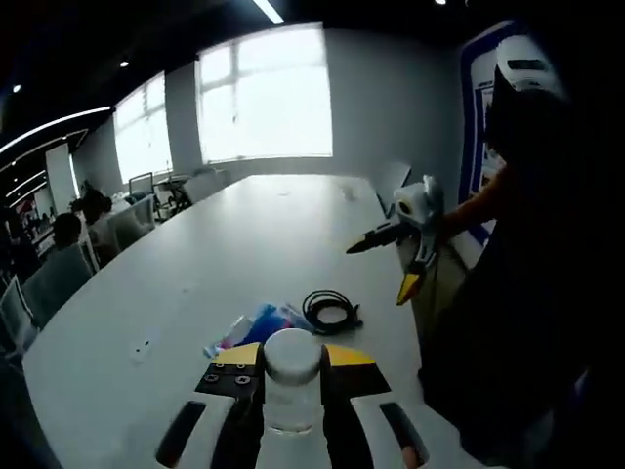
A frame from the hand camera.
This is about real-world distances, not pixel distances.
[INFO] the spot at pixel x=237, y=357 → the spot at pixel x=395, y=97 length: 243.2 centimetres.
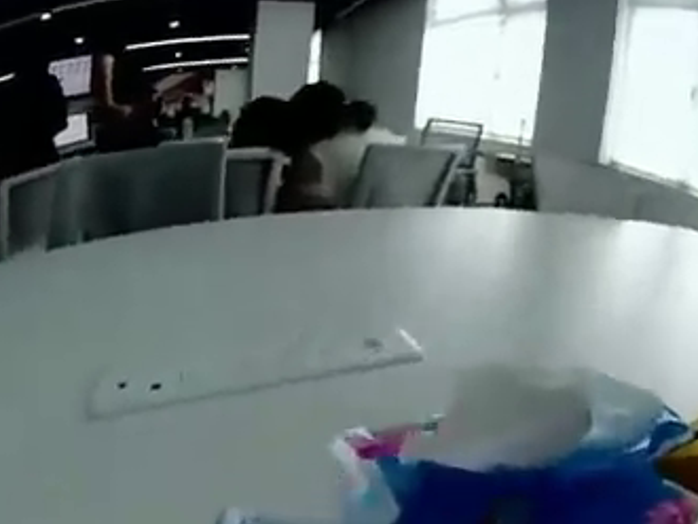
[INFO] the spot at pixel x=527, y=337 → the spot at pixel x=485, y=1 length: 365.3 centimetres.
